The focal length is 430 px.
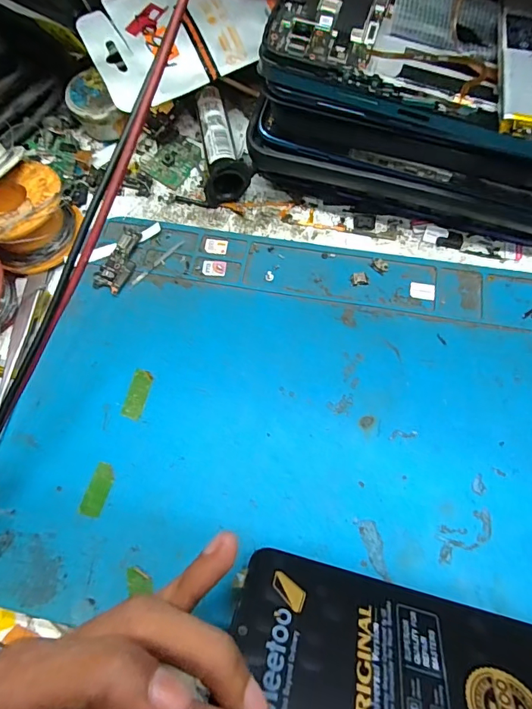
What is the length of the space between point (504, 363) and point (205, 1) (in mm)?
252

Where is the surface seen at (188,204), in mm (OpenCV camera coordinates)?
(-45, -88, 251)

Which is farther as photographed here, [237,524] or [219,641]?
[237,524]

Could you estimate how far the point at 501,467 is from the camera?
0.629ft

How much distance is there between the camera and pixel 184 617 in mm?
127

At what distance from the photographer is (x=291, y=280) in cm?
23.0

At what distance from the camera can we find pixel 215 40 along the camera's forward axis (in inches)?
9.16

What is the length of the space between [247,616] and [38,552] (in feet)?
0.32

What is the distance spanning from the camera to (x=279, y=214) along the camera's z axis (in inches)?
9.71

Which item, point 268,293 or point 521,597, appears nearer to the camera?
point 521,597

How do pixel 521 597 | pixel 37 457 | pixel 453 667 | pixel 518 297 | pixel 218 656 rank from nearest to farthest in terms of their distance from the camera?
1. pixel 218 656
2. pixel 453 667
3. pixel 521 597
4. pixel 37 457
5. pixel 518 297

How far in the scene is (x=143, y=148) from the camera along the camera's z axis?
10.38 inches

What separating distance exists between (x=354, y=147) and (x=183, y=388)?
5.60 inches

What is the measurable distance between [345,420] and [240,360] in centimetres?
5.9

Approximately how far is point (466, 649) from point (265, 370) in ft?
0.44

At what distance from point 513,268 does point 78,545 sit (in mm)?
253

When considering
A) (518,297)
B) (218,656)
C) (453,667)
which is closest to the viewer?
(218,656)

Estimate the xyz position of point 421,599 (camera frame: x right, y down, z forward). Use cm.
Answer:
(6.1, 9.7, 16.9)

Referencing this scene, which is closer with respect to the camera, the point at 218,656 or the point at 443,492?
the point at 218,656

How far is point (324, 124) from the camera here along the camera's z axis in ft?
0.65

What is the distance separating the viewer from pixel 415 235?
0.780 feet

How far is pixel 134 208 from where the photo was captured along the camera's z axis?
0.824ft

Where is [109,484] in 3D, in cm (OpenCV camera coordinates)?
(-7.1, 5.9, 19.4)
